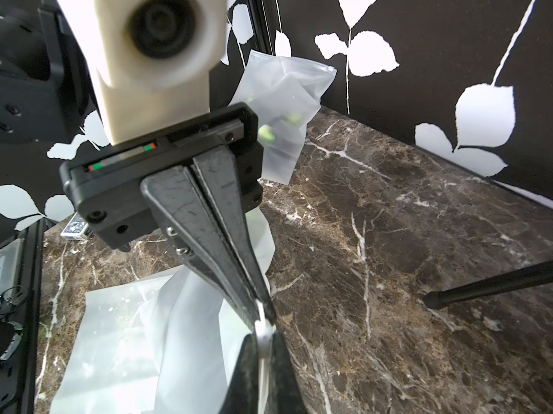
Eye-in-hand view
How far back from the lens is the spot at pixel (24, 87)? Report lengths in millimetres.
108 millimetres
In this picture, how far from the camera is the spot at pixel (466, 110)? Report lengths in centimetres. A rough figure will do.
36 centimetres
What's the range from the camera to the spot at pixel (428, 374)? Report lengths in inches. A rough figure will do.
10 inches
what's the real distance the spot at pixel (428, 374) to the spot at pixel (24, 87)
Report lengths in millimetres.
385 millimetres
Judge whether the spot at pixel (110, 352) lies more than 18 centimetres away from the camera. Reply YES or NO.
YES
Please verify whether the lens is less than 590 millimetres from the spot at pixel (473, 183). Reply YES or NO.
YES
